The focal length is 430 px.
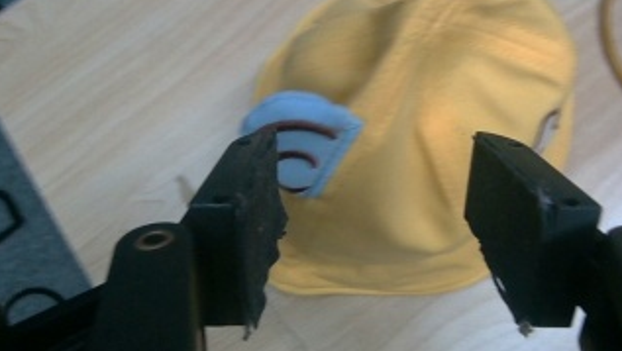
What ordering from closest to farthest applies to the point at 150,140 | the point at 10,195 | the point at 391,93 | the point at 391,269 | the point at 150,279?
the point at 150,279, the point at 391,93, the point at 391,269, the point at 150,140, the point at 10,195

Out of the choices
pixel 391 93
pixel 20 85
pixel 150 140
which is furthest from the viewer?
pixel 20 85

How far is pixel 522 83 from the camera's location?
0.160 metres

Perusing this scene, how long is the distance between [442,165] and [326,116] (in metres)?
0.055

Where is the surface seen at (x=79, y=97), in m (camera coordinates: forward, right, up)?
(0.299, -0.159, 0.054)

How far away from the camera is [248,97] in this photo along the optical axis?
28.3 cm

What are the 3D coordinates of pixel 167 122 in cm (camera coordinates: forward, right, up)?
(28.7, -9.5, 3.6)

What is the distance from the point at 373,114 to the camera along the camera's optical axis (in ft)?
0.481

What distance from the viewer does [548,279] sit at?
74 millimetres

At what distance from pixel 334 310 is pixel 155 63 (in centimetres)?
20.2

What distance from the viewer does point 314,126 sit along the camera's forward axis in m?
0.140

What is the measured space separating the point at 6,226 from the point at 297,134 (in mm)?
1082

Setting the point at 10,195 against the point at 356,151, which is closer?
the point at 356,151

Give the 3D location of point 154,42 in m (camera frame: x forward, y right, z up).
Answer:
(0.300, -0.110, 0.094)

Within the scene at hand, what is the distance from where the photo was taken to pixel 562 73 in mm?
159

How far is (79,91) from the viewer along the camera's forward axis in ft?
0.985

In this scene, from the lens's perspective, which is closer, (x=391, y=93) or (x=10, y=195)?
(x=391, y=93)

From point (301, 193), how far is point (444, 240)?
0.216ft

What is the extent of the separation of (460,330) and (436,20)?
6.96 inches

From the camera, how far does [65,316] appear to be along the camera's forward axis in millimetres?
70

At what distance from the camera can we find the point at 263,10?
0.293 meters

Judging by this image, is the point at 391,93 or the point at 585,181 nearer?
the point at 391,93

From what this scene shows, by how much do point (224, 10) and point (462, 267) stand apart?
0.752 ft
